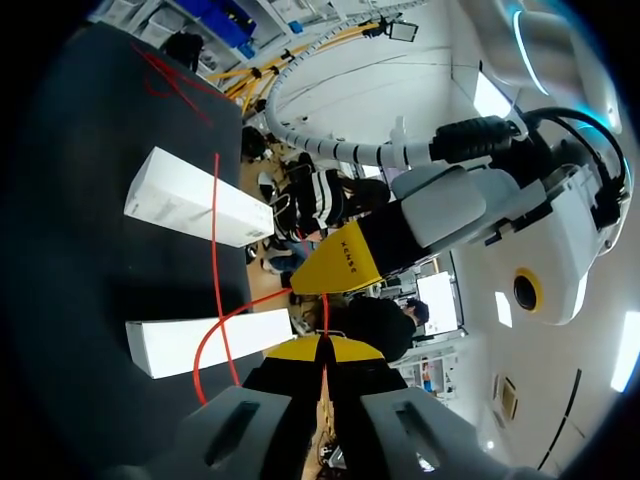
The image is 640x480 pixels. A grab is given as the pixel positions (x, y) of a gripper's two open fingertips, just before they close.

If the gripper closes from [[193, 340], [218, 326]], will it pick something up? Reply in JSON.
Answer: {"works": false, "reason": "too_narrow"}

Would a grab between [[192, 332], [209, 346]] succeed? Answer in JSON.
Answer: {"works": true}

